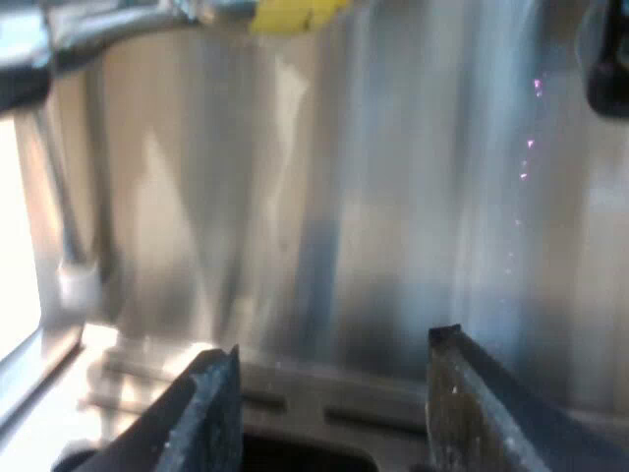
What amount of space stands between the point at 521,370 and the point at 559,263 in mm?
41

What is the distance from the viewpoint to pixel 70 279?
0.218 meters

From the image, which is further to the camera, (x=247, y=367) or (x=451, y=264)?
(x=247, y=367)

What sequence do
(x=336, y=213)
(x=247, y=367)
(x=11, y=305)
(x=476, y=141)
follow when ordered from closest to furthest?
(x=476, y=141)
(x=336, y=213)
(x=247, y=367)
(x=11, y=305)

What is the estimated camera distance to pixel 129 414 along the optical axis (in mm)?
193

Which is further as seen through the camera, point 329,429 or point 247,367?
point 247,367

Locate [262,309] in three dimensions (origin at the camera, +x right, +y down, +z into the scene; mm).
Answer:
(-22, 22, 215)

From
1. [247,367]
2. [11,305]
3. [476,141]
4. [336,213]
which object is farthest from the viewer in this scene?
[11,305]

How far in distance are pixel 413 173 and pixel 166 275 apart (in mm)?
97

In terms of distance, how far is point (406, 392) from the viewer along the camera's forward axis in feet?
0.676

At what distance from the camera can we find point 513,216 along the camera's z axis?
18.0 cm

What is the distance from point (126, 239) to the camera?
0.703ft

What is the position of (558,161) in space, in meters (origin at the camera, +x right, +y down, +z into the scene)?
(0.067, -0.024, 0.172)

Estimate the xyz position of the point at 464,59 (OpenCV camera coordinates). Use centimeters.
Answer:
(3.9, -5.2, 16.6)

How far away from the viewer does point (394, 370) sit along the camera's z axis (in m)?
0.212

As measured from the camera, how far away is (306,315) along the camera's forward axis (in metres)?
0.211

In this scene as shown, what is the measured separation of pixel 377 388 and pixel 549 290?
2.58 inches

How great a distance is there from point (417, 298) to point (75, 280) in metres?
0.122

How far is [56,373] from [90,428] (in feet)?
0.105

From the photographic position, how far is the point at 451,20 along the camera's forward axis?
165 mm

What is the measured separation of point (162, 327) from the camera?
22.7 cm

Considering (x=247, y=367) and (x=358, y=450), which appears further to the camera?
(x=247, y=367)

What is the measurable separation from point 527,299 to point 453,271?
0.024 m
